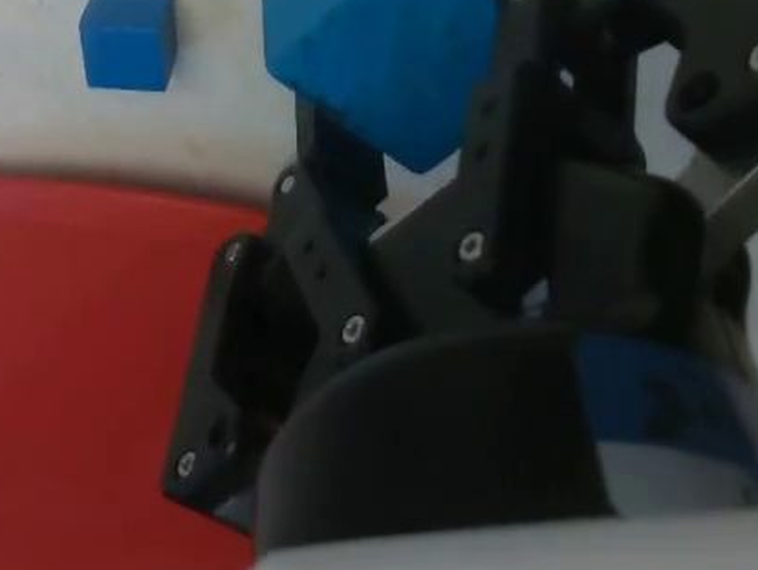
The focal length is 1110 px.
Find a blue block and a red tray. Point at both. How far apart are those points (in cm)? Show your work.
Blue block: pixel (127, 22), depth ≈ 38.8 cm
Red tray: pixel (41, 299), depth ≈ 52.1 cm
Gap in the image plane ≈ 12.5 cm
Depth gap = 52.1 - 38.8 = 13.3 cm
Total distance = √(gap in the image plane² + depth gap²) = √(12.5² + 13.3²) = 18.3 cm
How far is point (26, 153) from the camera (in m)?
0.468
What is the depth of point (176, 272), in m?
0.498
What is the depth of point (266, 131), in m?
0.443
